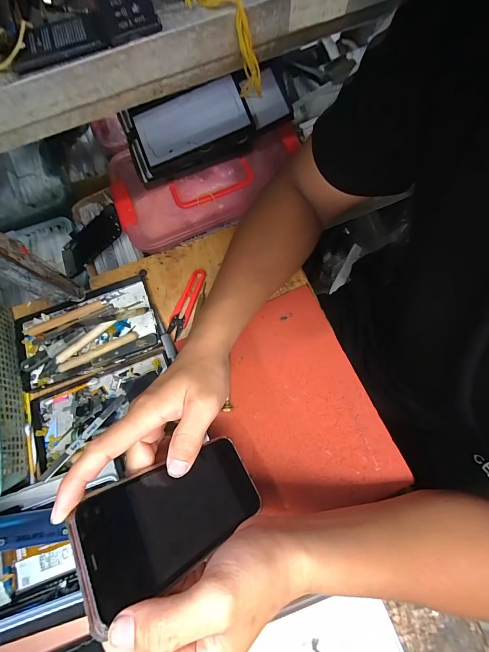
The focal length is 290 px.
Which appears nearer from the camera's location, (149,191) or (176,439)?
(176,439)

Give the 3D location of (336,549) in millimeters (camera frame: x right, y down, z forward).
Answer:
(69, 166, 216)

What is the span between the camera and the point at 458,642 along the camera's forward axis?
274 millimetres

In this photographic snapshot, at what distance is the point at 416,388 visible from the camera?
45.4cm

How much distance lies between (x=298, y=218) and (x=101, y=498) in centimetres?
32.3

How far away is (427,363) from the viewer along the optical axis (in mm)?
453

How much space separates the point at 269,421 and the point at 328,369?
0.308 feet

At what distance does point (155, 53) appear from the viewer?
0.207 m

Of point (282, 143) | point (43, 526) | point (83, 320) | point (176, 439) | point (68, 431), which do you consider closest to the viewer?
point (176, 439)

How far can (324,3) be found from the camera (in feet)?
0.701

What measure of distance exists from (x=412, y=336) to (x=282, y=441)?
0.296m

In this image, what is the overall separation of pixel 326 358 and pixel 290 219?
0.171 meters

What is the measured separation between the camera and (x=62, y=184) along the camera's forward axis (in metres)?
0.578

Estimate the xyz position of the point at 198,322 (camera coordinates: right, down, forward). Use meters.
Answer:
(-0.046, -0.003, 0.292)

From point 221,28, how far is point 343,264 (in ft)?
2.423

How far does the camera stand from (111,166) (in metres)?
0.490

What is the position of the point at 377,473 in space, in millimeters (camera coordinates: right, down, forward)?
(144, 160, 315)

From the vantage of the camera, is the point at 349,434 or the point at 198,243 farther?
the point at 198,243

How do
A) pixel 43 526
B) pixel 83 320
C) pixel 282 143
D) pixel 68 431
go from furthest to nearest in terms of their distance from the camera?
pixel 282 143
pixel 83 320
pixel 68 431
pixel 43 526

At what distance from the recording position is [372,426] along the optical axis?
1.077 feet

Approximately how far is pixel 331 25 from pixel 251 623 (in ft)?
1.383

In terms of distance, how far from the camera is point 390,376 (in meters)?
0.476

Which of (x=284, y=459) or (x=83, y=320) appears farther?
(x=83, y=320)
